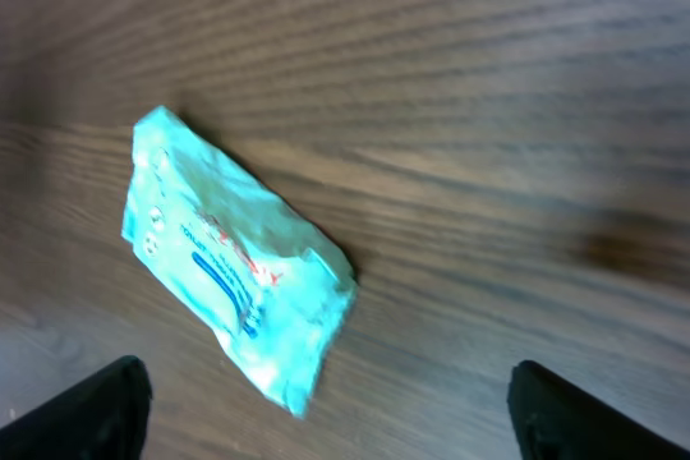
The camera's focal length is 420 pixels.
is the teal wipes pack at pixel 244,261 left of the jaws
yes
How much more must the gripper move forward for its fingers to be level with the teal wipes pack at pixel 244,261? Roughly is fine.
Along the tool axis, the teal wipes pack at pixel 244,261 sits beyond the tool tip by 6 cm.
